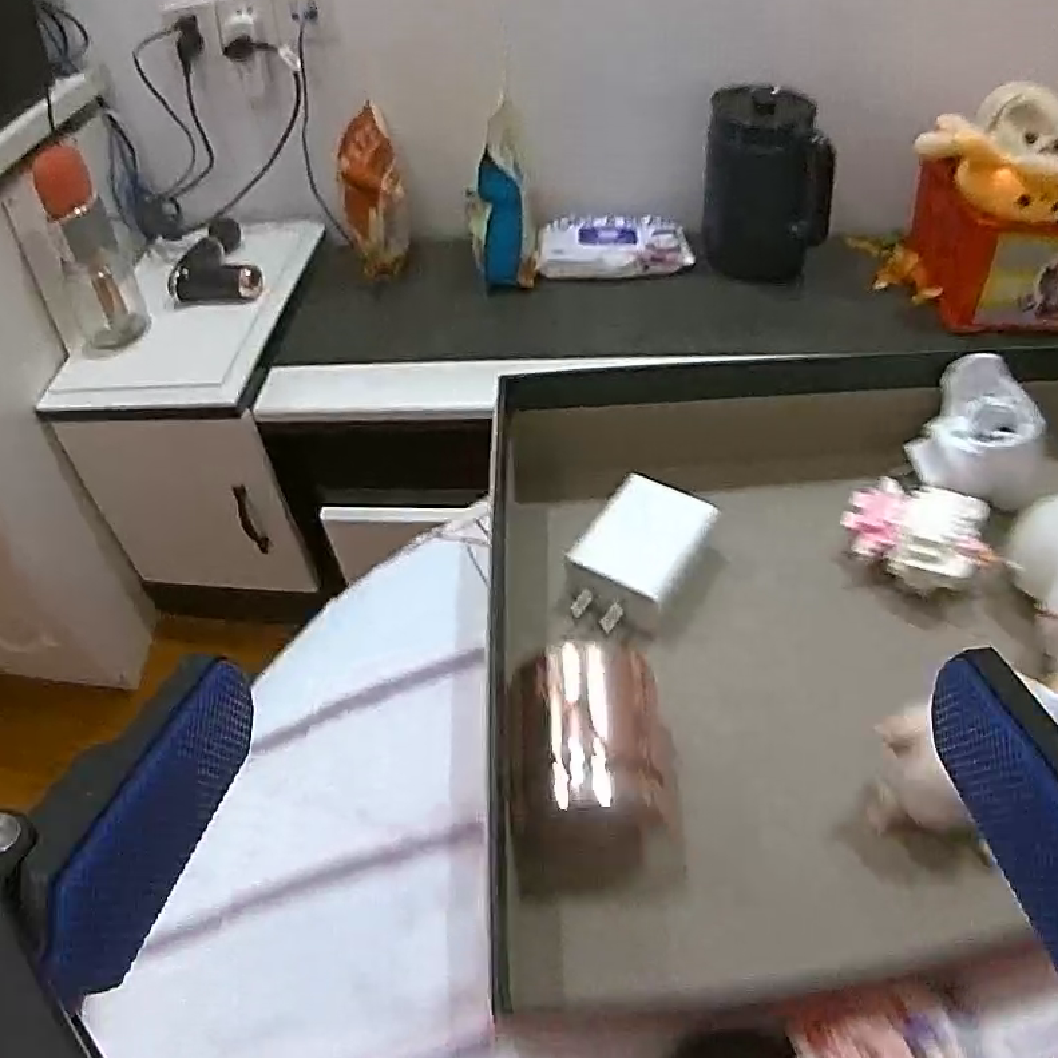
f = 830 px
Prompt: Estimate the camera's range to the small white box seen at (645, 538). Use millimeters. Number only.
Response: 302

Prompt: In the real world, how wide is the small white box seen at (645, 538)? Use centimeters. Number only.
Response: 4.1

